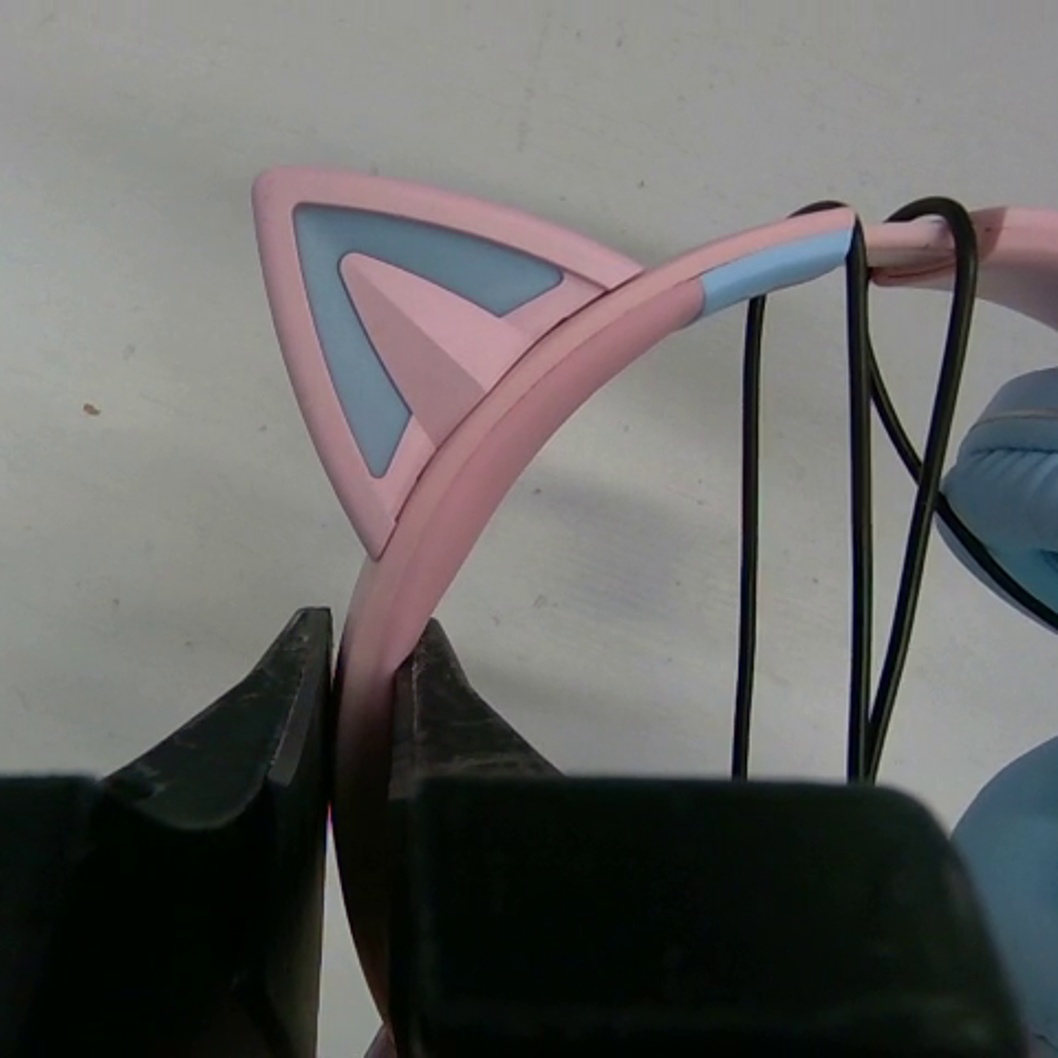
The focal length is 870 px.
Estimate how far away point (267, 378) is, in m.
0.358
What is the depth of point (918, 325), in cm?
36.4
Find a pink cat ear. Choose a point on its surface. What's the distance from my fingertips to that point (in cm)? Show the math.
Where the fingertips would meet: at (373, 634), depth ≈ 14.9 cm
Pink cat ear: at (413, 292), depth ≈ 11.9 cm
Forward = object depth − fingertip depth = 11.9 − 14.9 = -3.0 cm
Right of the fingertips ≈ 0.7 cm
Down from the fingertips ≈ -5.0 cm
Straight-line distance = √(forward² + right² + down²) = √((-3.0)² + 0.7² + (-5.0)²) = 5.9 cm
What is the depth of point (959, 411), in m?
0.362
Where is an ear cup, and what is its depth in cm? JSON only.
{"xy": [1034, 486], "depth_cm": 13.9}
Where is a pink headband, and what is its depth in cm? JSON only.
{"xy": [492, 375], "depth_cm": 11.9}
